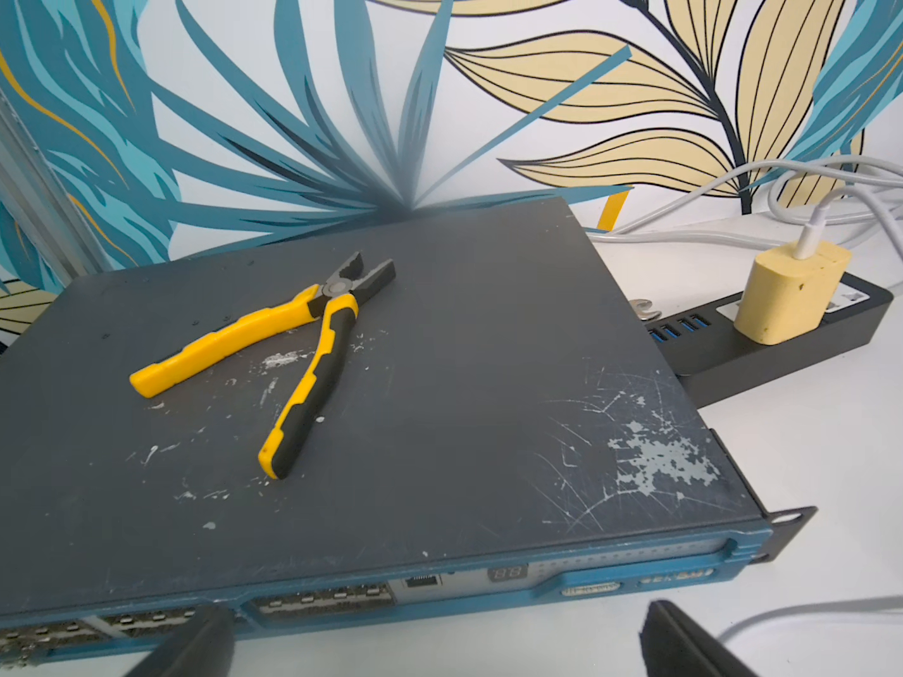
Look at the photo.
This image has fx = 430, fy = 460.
Question: Is the yellow charger seen at <788, 295>'s width bigger than 30 millimeters?
(1) Yes
(2) No
Answer: 1

